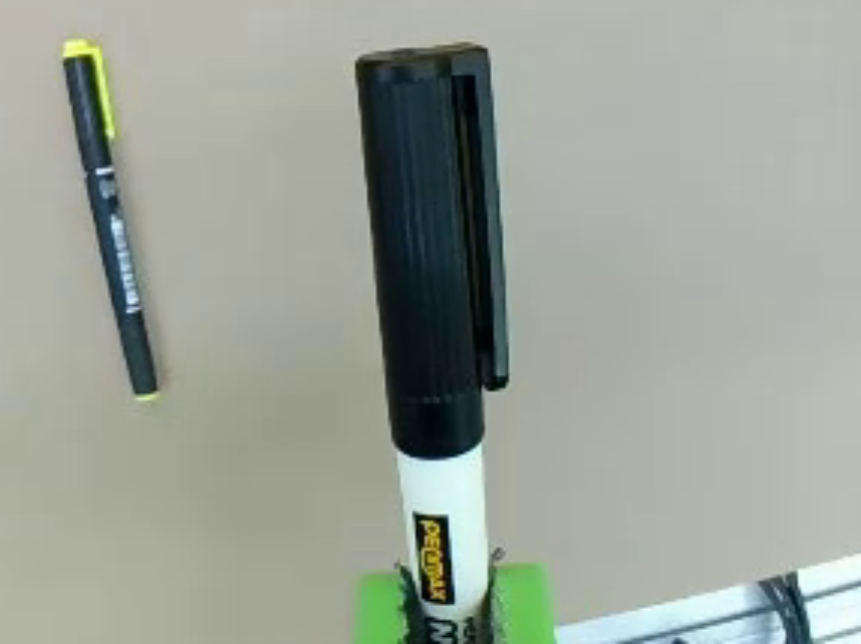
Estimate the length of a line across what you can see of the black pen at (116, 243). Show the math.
True span ≈ 13.3 cm
Edge pixels: (79, 39), (144, 397)
Span in the image = sqrt((144 - 79)^2 + (397 - 39)^2) = 364 px
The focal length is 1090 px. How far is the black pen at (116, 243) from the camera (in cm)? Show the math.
Distance from the camera = focal length * true span / span in the image = 1090 * 13.3 / 364 = 39.8 cm
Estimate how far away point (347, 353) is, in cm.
39.8
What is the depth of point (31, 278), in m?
0.395
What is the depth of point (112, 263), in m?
0.385
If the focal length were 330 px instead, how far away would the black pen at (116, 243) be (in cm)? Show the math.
Distance from the camera = focal length * true span / span in the image = 330 * 13.3 / 364 = 12.1 cm
